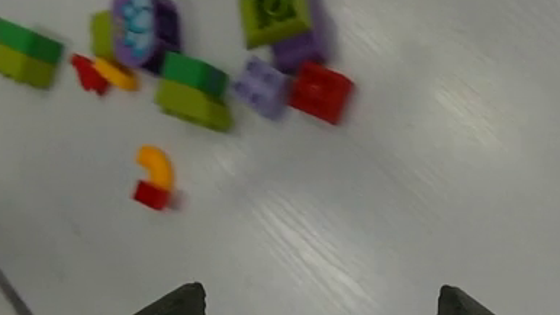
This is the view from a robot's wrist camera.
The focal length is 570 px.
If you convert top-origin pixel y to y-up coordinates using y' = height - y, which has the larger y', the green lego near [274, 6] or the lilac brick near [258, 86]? the green lego
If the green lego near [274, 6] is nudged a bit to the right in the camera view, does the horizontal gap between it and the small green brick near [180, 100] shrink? no
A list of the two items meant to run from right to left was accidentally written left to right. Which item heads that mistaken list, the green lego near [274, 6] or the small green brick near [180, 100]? the small green brick
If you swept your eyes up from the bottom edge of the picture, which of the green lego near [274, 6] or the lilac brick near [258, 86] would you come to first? the lilac brick
